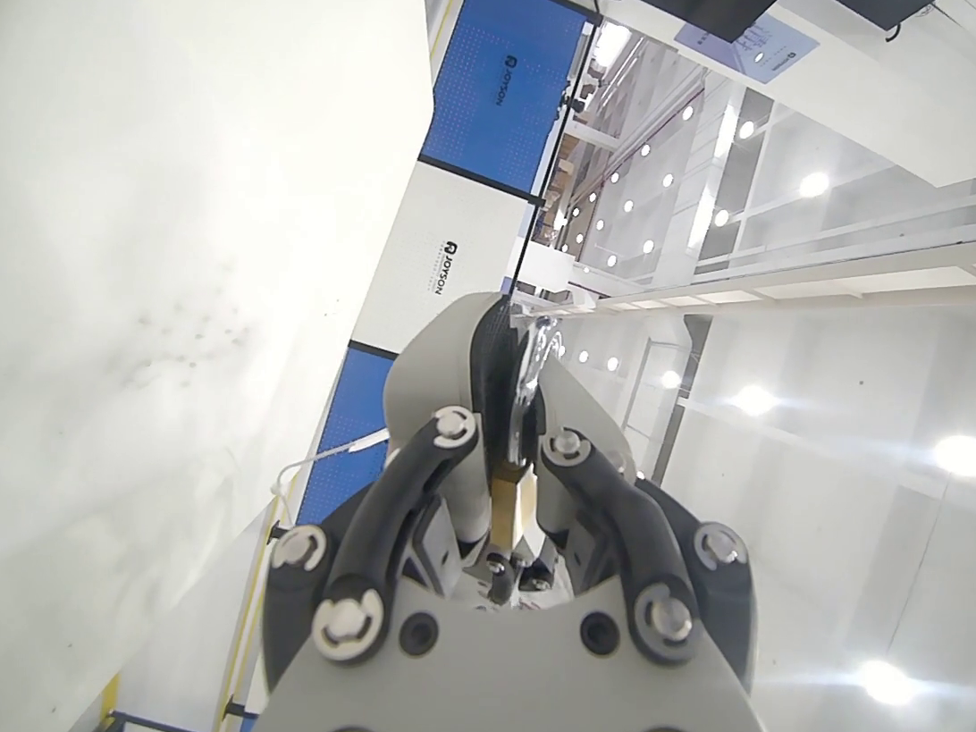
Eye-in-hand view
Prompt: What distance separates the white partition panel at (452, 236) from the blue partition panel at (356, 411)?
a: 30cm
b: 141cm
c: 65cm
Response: b

